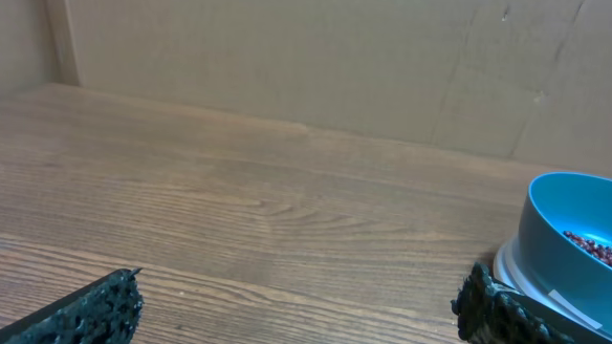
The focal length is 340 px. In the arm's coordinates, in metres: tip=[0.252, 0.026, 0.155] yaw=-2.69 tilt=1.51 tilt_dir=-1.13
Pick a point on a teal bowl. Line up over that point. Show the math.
Teal bowl: at (586, 205)
Spot straight below the gripper: below the picture
Offset right in the picture ≈ 0.298 m
Offset up in the picture ≈ 0.212 m
Picture right, in the arm's axes = (cos(yaw), sin(yaw)) = (cos(-2.69), sin(-2.69)) = (-0.900, -0.436)
Picture up, in the arm's axes = (-sin(yaw), cos(yaw)) = (0.436, -0.900)
Move = offset right * picture right + offset up * picture up = 0.298 * (-0.900, -0.436) + 0.212 * (0.436, -0.900) = (-0.176, -0.321) m
Target = tip + move = (0.252, 0.026) + (-0.176, -0.321) = (0.076, -0.295) m
Length of the move = sqrt((-0.176)^2 + (-0.321)^2) = 0.366 m
Already lined up (within 0.02 m)? 0.366 >= 0.02, so no
